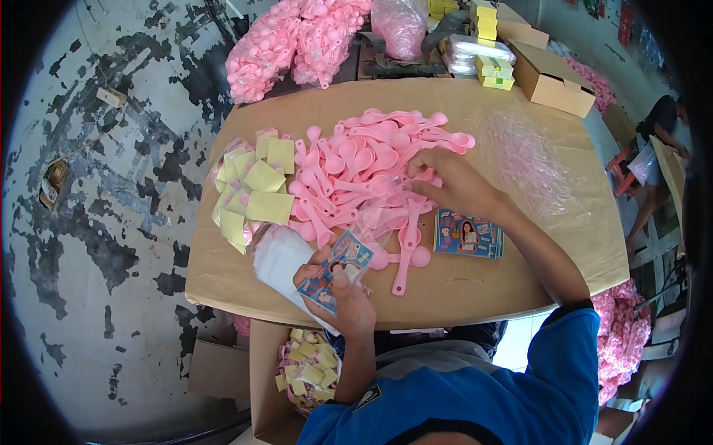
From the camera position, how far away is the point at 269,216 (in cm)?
40.6

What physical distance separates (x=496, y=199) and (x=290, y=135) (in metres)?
0.45

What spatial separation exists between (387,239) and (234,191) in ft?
1.10

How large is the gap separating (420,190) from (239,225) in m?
0.33

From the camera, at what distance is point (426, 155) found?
0.915ft

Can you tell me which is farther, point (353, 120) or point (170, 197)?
point (170, 197)

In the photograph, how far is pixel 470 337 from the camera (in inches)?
20.30

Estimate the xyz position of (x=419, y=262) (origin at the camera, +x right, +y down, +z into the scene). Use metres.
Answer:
(0.108, 0.070, 0.349)

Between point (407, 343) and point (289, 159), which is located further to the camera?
point (407, 343)

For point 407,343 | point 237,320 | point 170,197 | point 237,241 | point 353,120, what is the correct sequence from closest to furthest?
point 237,241
point 353,120
point 407,343
point 170,197
point 237,320

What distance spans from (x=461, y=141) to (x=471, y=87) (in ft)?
0.82

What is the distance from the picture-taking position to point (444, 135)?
415 millimetres

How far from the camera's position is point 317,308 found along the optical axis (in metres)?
0.25

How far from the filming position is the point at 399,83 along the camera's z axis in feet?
1.73

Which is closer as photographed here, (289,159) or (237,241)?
(237,241)

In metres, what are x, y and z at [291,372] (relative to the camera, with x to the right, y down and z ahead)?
(-0.263, 0.669, 0.805)

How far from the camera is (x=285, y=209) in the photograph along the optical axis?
1.355ft

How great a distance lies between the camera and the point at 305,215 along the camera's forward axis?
0.41m

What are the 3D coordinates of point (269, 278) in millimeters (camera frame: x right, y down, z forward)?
(-149, 107, 384)

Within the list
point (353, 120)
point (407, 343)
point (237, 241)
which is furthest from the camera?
point (407, 343)

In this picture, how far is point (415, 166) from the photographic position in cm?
30.3

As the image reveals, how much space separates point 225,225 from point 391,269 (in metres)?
0.34

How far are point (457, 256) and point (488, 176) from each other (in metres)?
0.17
